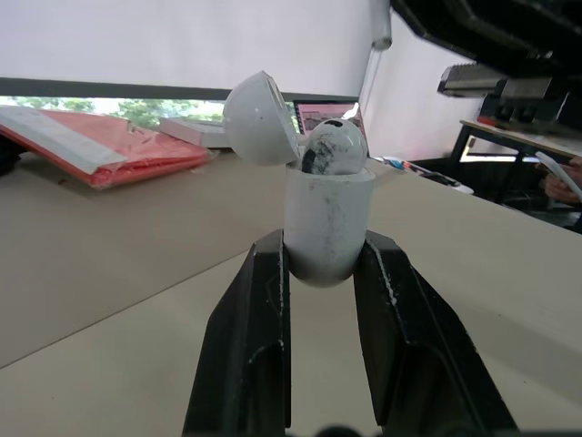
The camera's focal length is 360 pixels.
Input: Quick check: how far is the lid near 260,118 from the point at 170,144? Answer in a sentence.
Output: The estimated distance from the point at 170,144 to the lid near 260,118 is 41.6 centimetres.
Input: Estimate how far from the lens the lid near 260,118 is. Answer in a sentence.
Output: The camera sees the lid near 260,118 at a depth of 7.7 centimetres.
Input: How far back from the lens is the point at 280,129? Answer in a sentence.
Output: In camera coordinates, the point at 280,129 has a depth of 7.8 centimetres.
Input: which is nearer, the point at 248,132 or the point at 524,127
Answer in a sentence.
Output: When the point at 248,132 and the point at 524,127 are compared by distance to the camera, the closer is the point at 248,132.
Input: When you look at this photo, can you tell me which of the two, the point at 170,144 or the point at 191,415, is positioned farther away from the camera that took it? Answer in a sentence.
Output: Comparing the point at 170,144 with the point at 191,415, the object at greater depth is the point at 170,144.
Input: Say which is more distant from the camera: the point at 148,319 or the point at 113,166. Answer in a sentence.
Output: From the camera's viewpoint, the farther of the point at 148,319 and the point at 113,166 is the point at 113,166.
